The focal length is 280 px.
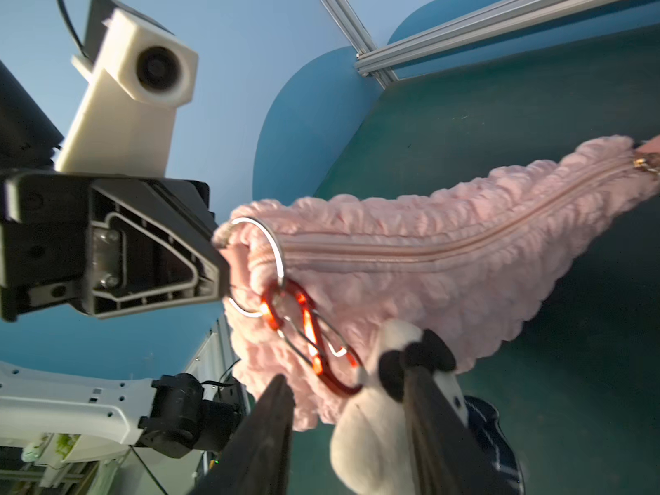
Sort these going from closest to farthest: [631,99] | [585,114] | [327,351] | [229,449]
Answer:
[229,449]
[327,351]
[631,99]
[585,114]

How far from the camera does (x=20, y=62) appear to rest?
19.09 inches

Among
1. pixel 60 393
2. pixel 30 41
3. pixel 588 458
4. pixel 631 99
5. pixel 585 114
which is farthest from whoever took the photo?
pixel 30 41

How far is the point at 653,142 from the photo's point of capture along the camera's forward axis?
163mm

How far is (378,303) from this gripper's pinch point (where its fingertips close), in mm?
47

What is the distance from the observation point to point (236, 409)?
525 mm

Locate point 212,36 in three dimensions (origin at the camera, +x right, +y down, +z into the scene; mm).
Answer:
(-244, -408, 567)

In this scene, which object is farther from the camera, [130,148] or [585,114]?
[585,114]

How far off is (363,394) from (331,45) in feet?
2.497

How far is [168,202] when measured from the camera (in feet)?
0.455

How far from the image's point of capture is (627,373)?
0.205 m

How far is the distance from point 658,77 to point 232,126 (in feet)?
2.242

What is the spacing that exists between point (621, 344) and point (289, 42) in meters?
0.734

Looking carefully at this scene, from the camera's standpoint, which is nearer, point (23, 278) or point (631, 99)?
point (23, 278)

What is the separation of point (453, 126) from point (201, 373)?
0.774 meters

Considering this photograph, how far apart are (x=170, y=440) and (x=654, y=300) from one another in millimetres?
578

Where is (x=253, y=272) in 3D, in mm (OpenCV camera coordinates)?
(-31, 9, 115)

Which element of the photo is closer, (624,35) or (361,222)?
(361,222)

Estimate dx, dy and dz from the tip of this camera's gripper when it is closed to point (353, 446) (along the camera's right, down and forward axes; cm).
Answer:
(0.4, 1.3, -0.5)

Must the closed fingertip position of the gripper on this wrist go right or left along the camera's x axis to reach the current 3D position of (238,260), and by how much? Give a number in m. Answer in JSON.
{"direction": "left", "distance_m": 0.041}

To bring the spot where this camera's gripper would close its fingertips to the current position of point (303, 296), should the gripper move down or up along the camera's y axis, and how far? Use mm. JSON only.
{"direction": "up", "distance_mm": 28}

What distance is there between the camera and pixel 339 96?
2.327 ft

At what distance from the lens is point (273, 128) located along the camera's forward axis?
672 millimetres

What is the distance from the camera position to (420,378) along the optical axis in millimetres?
82

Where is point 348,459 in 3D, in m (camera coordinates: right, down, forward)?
(0.006, 0.062, 0.090)

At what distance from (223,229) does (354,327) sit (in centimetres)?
7.0

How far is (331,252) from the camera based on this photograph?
0.125 m
